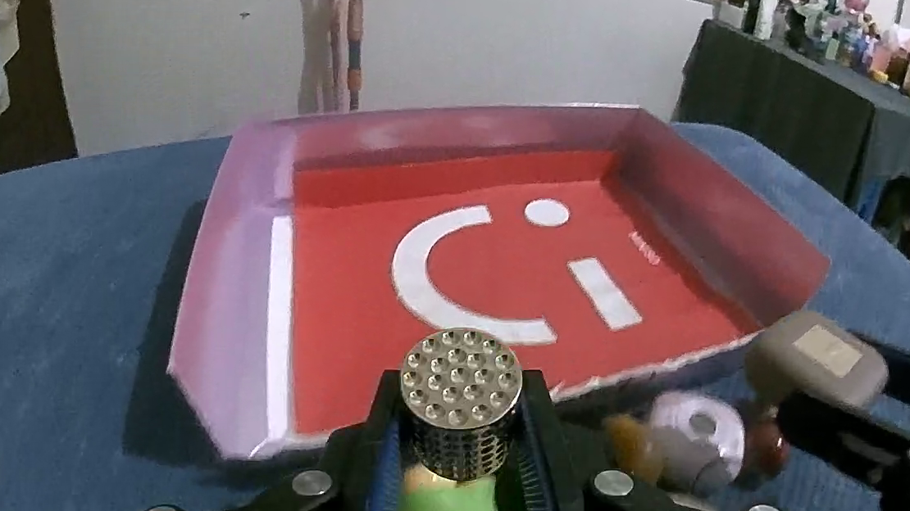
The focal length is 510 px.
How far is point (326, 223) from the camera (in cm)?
34.3
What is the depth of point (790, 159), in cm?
109.8
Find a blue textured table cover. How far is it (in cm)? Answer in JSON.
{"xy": [37, 298], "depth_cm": 25.4}
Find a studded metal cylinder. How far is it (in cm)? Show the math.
Pixel: (461, 379)
Endpoints: (405, 404), (516, 404)
Size in the image = 516 − 405 = 111 px
Real size ≈ 2.3 cm
Depth = focal length × real size ÷ size in the image = 510 × 2.3 ÷ 111 = 10.6 cm
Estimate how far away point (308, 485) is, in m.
0.078
